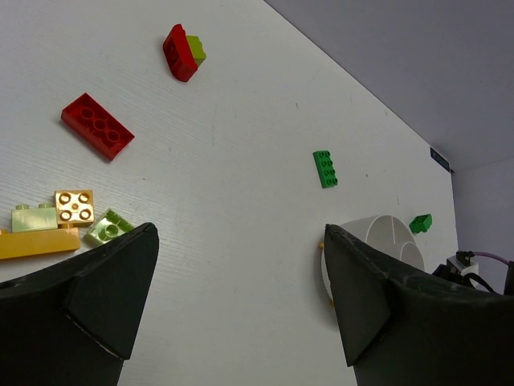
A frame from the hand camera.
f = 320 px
Q1. If the camera faces along -z, as in OpenGL, which would have the larger z coordinate, the yellow brick @ (54,240) or the green lego @ (322,157)?
A1. The yellow brick.

Q2. To line the green lego @ (322,157) up horizontally with the yellow brick @ (54,240) in the image, which way should it not slide, right or left?
A2. Right.

Q3. Which vertical rule-of-thirds line is the yellow brick @ (54,240) nearer to: right or left?
A3. Left.

Q4. Cropping away the upper part of the picture bit by bit, which of the yellow brick @ (54,240) or the green lego @ (322,157) is the last to remain?
A4. The yellow brick.

Q5. Does the green lego @ (322,157) fail to be nearer the lens than the yellow brick @ (54,240)?
A5. Yes.

Q6. If the gripper swept sideways toward the green lego @ (322,157), which of its sides, left or right, would the gripper reach last, as seen from the camera?
A6. Right.

